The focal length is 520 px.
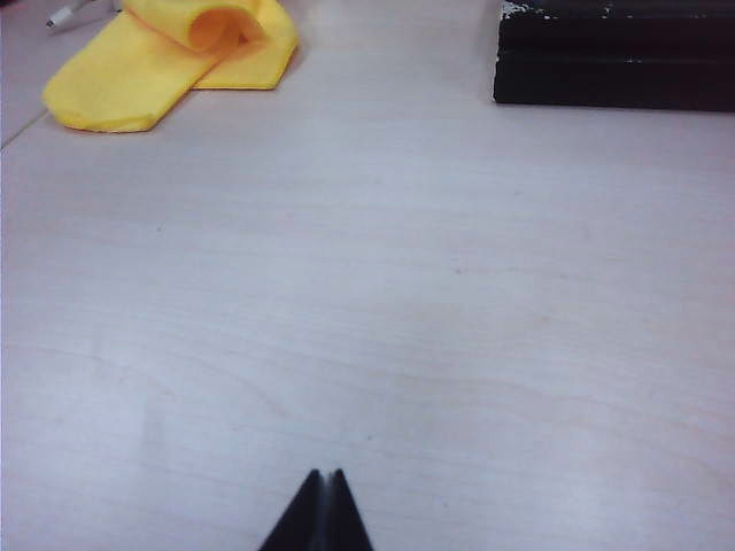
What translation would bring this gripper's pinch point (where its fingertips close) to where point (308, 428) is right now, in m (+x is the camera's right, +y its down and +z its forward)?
(-0.015, 0.019, 0.093)

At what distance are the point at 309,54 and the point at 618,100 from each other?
224 millimetres

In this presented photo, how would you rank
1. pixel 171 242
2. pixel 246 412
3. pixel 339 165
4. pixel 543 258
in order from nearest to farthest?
pixel 246 412 < pixel 543 258 < pixel 171 242 < pixel 339 165

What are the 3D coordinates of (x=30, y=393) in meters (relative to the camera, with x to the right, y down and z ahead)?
(-0.139, 0.048, 0.213)

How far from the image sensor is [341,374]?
7.97 inches

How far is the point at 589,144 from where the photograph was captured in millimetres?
285

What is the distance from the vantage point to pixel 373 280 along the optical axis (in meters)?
0.234

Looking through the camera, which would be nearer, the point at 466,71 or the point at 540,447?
the point at 540,447

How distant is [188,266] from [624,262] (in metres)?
0.199

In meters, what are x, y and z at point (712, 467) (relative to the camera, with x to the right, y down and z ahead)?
(0.106, 0.061, 0.164)

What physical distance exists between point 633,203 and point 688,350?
0.275ft

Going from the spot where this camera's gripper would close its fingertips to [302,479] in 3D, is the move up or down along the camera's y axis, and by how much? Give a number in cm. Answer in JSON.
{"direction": "down", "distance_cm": 3.2}

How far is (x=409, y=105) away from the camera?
1.094 ft

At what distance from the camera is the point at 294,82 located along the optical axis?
1.219ft

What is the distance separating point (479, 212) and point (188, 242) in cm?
14.7

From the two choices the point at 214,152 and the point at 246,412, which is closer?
the point at 246,412

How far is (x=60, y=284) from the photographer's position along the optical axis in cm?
25.5

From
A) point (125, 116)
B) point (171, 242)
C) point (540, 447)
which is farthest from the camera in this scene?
point (125, 116)

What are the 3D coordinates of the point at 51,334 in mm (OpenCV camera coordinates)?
(-144, 27, 233)

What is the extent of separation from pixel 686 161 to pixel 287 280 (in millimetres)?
209

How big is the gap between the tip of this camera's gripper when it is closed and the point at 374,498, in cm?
8.2

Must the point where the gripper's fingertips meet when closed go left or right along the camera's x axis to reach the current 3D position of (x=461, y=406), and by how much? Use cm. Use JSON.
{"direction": "right", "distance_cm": 4.0}

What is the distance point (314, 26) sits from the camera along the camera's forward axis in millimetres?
433

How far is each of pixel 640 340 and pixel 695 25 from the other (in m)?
0.188

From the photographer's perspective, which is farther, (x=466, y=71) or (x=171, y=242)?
(x=466, y=71)

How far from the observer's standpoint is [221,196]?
289mm

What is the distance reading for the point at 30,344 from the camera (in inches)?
9.06
